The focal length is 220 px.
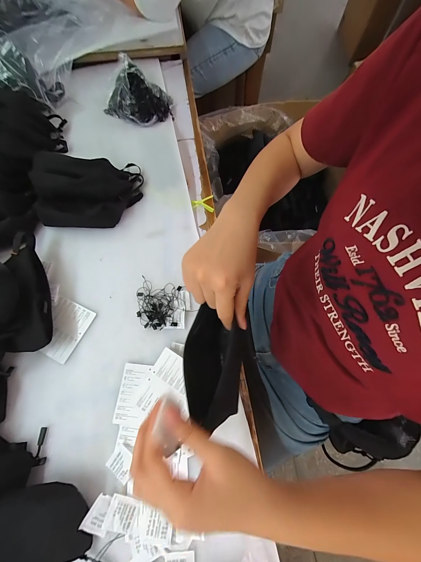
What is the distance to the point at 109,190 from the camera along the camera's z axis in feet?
1.510

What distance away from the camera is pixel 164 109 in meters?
0.568

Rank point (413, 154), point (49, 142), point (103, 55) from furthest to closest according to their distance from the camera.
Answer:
1. point (103, 55)
2. point (49, 142)
3. point (413, 154)

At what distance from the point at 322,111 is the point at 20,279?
1.752 ft

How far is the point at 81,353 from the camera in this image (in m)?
0.396

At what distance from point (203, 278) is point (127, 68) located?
2.124 ft

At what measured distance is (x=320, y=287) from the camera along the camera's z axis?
0.284m

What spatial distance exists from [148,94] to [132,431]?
0.710 m

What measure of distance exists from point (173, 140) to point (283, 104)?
0.640 m

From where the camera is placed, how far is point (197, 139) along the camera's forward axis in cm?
56.2

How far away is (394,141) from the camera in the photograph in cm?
20.0

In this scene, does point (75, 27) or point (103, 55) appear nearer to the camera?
point (75, 27)

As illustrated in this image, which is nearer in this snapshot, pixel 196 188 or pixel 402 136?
pixel 402 136

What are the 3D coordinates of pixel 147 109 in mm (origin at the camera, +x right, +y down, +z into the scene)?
(-153, -419, 542)

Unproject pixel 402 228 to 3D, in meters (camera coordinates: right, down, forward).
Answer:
(0.170, -0.047, 0.197)

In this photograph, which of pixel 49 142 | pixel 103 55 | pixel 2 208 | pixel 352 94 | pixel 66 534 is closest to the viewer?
pixel 352 94

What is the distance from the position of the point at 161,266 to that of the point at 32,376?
29.3 cm

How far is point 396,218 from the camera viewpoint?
0.647ft

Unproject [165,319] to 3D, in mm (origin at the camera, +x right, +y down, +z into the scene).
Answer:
(-83, 71, 408)

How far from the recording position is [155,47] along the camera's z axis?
61.8 centimetres

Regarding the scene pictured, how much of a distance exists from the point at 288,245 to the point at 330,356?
0.416 m

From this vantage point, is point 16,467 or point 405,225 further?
point 16,467

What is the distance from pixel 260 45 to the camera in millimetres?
881
